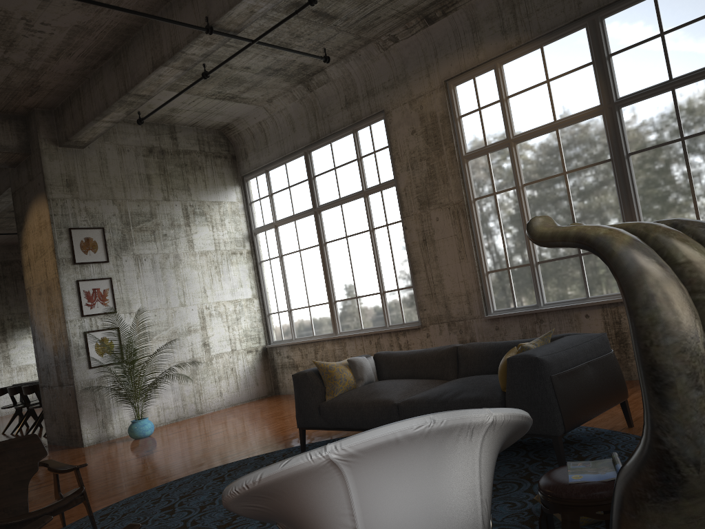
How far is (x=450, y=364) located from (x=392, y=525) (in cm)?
439

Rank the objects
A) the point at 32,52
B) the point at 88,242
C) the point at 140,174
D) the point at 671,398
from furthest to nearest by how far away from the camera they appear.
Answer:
the point at 140,174
the point at 88,242
the point at 32,52
the point at 671,398

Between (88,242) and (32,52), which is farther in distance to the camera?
(88,242)

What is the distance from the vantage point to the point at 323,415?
5.99 meters

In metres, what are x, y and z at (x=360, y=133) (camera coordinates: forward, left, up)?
(9.91, -0.13, 2.44)

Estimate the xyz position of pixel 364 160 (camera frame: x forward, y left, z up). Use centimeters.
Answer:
(989, -20, 200)

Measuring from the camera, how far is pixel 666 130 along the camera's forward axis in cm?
679

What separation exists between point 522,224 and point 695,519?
7161mm

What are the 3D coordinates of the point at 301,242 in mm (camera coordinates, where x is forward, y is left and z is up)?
(11100, 921, 753)

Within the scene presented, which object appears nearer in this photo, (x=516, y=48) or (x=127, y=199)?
(x=516, y=48)

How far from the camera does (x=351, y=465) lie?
1654 millimetres

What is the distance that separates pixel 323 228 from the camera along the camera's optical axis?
1067cm

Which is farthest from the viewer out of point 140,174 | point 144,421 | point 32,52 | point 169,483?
point 140,174

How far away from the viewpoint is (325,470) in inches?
65.3

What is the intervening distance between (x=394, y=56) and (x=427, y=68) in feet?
2.13

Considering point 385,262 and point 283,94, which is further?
point 283,94

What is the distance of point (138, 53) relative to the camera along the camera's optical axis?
25.3 feet

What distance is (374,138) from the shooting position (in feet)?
31.9

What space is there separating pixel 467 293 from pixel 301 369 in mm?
3950

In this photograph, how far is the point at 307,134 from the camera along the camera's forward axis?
1066 centimetres

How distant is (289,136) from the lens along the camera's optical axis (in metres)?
11.0

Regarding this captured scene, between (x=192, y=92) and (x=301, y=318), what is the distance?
14.2 ft

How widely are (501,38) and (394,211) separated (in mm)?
2917
